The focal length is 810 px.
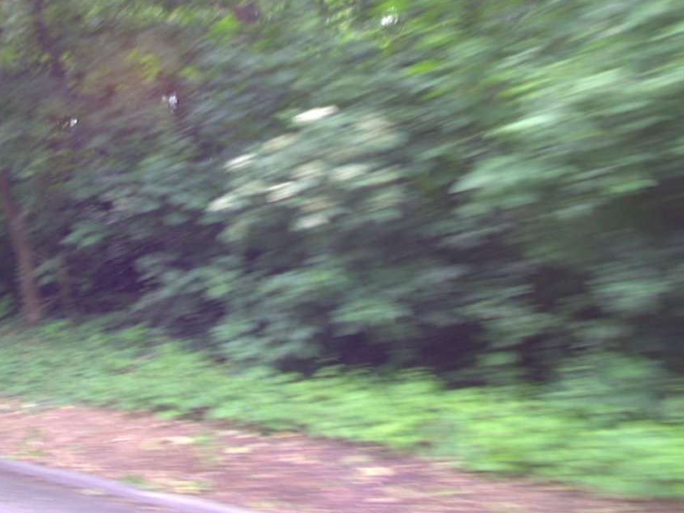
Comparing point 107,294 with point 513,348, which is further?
point 107,294

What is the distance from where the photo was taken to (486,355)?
683cm

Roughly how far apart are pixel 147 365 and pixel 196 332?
87cm

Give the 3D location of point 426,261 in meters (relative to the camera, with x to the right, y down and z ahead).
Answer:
(0.61, 0.04, 6.57)

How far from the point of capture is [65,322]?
871 centimetres

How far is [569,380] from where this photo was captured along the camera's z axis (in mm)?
6000

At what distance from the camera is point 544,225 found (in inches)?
219

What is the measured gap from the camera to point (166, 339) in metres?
8.19

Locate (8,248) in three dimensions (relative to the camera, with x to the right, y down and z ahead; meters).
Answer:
(-4.60, -0.10, 10.64)

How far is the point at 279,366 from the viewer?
6.80 meters

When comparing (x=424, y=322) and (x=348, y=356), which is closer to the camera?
(x=424, y=322)

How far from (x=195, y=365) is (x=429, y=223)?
2276 mm

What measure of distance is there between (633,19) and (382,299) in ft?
7.80

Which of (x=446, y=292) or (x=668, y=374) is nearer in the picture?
(x=668, y=374)

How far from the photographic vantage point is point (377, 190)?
596 centimetres

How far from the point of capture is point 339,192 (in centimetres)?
609

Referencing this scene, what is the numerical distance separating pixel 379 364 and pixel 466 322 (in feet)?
2.55

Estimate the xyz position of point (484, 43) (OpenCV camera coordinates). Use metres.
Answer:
(1.00, -1.52, 6.37)

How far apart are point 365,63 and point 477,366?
2887mm

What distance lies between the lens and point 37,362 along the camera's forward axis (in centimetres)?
767

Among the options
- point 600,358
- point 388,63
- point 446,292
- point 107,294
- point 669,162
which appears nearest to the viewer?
point 669,162

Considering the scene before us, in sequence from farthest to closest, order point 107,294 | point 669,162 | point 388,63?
point 107,294 → point 388,63 → point 669,162

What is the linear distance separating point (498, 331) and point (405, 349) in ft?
3.14
